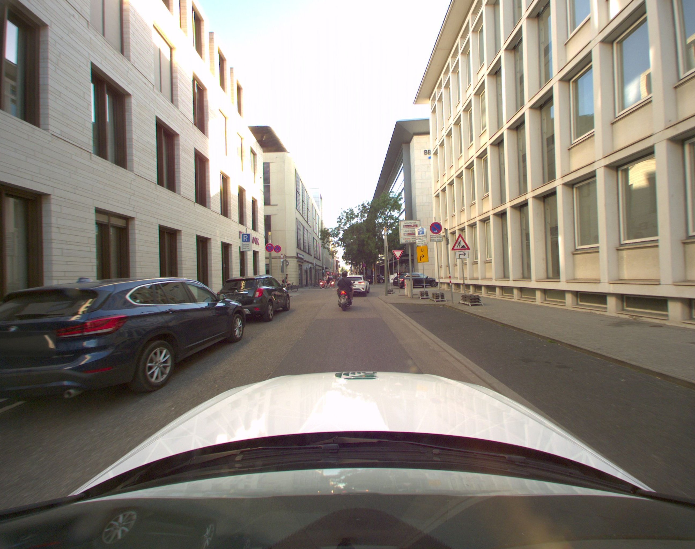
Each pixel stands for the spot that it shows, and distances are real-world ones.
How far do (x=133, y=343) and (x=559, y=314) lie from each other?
9.62m

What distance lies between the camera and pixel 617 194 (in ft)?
22.0

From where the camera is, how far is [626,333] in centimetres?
514

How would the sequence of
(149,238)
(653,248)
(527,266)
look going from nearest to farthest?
(653,248) < (149,238) < (527,266)

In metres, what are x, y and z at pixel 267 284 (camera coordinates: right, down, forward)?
(-3.10, 0.43, 9.48)

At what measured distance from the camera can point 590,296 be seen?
7.58m

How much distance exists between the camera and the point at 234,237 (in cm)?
1633

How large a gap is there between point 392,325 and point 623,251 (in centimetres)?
613

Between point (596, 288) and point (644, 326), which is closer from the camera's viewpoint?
point (644, 326)

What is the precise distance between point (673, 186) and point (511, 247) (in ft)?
17.3

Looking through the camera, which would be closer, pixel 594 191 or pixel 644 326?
pixel 644 326

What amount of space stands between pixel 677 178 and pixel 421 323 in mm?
6341

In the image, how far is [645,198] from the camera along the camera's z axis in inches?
242

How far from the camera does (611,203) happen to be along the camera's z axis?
6.77 meters

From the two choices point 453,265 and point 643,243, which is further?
point 453,265

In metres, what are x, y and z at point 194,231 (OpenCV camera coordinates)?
(-7.31, -1.89, 12.03)

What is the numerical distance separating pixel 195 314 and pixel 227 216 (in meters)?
12.8

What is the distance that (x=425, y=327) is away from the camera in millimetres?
7221

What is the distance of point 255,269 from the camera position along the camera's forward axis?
810 inches

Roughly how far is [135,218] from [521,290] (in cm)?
1452

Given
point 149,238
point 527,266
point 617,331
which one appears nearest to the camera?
point 617,331

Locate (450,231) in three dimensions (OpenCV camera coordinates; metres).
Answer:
(6.41, -2.67, 17.06)

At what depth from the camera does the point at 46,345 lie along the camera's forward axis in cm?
296
